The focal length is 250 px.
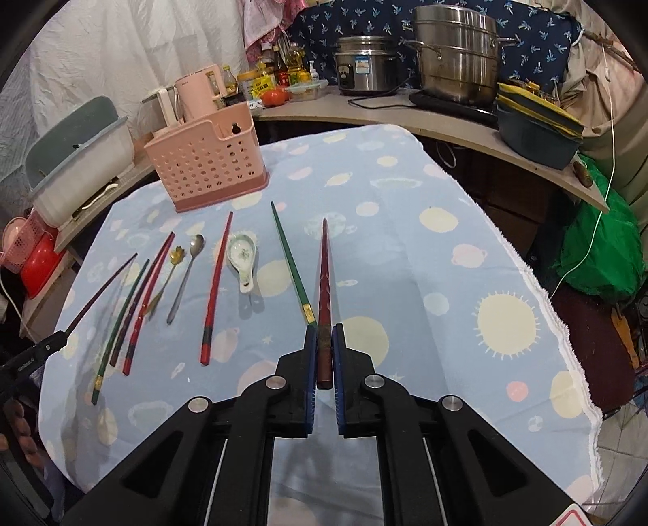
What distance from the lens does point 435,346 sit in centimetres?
18.2

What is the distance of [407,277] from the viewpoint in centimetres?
23.1

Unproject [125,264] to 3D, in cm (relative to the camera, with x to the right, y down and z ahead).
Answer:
(-35.1, -1.4, 33.6)

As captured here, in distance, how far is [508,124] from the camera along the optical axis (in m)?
0.367

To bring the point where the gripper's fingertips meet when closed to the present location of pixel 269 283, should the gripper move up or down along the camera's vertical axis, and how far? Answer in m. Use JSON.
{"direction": "up", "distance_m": 0.025}

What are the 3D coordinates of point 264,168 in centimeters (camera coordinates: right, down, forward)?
(-11.0, -18.5, 41.1)

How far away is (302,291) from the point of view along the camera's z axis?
244 millimetres

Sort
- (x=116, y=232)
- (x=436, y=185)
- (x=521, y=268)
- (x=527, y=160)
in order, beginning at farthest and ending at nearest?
1. (x=116, y=232)
2. (x=527, y=160)
3. (x=436, y=185)
4. (x=521, y=268)

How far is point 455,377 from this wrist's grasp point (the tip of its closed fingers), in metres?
0.111

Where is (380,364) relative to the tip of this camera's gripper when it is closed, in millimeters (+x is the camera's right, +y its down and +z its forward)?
(41, 35, 54)

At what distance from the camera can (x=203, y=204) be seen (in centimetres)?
39.5

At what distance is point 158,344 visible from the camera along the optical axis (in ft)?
0.746

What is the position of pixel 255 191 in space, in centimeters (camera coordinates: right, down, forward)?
(-11.6, -13.2, 38.9)

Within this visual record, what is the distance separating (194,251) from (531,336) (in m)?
0.406

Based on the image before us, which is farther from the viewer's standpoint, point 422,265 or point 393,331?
point 422,265

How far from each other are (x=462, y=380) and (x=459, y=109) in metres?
0.720

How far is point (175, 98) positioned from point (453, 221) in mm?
995

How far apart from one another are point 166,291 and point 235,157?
0.227 m

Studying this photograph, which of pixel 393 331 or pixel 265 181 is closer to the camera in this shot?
pixel 393 331

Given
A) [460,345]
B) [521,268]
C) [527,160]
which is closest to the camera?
[460,345]

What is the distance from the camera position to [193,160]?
1.086ft

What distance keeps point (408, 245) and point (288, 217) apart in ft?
0.533

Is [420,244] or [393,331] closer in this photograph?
[393,331]

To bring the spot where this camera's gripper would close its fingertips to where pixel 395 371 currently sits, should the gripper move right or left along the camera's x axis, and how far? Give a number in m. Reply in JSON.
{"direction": "right", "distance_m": 0.052}

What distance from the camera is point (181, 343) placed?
22.6 cm

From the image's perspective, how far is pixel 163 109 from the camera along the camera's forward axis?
61.6cm

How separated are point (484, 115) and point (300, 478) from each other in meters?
0.834
